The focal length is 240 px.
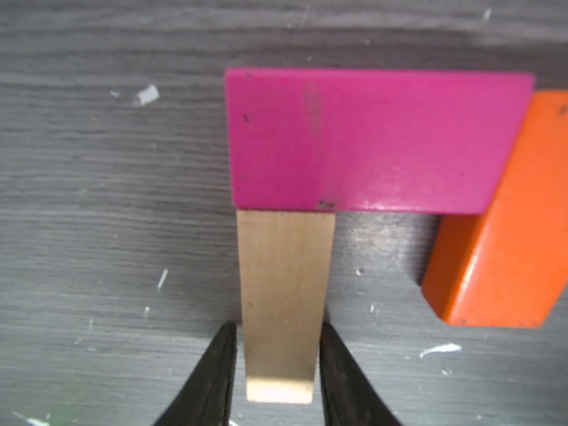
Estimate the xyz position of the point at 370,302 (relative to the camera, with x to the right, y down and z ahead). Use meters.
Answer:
(0.030, 0.030, 0.087)

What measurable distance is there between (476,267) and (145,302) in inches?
4.07

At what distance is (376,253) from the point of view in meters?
0.079

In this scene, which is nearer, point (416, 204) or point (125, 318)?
point (416, 204)

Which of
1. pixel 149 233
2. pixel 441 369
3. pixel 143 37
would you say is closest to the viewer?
pixel 143 37

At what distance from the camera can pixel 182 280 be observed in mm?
81

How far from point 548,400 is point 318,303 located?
12.9cm

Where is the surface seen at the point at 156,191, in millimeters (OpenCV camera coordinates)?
(-38, -6, 68)

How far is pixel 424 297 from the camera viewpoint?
3.20 inches

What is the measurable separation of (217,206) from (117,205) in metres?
0.030

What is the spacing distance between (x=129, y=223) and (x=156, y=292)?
0.087 ft

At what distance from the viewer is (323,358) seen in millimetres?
86

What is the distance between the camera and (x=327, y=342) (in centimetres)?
8.2

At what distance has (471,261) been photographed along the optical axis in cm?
6.3

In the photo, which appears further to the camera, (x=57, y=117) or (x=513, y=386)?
(x=513, y=386)

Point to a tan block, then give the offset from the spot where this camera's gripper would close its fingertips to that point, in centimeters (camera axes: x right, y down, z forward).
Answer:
(278,295), offset (0.3, -2.6, -3.1)

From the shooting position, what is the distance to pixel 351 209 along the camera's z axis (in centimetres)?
5.6

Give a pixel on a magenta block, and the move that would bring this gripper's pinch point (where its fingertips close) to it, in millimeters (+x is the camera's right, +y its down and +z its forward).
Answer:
(367,141), offset (22, -61, -48)

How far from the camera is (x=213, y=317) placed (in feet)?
0.292

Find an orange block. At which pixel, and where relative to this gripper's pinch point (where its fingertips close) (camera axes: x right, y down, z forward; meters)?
[521,220], offset (0.060, -0.046, -0.039)
